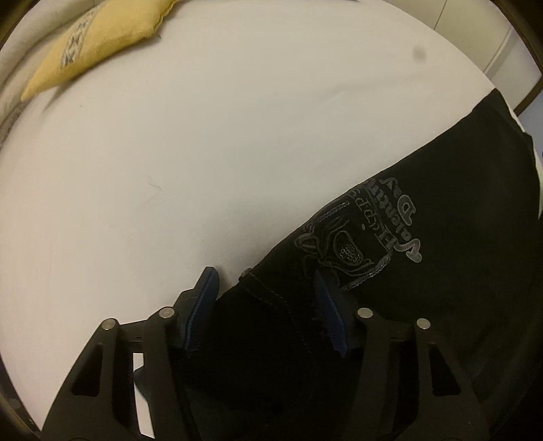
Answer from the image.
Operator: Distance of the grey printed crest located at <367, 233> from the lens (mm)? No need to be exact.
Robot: approx. 120 mm
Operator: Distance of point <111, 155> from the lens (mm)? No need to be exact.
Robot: approx. 169 mm
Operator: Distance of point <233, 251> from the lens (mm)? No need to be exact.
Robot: approx. 141 mm
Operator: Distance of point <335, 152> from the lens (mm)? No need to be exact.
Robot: approx. 158 mm
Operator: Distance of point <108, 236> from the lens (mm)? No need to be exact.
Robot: approx. 147 mm
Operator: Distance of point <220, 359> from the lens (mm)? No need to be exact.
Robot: approx. 99 mm
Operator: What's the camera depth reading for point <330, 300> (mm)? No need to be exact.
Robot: approx. 83 mm
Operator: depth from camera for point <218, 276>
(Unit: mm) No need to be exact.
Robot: approx. 123 mm
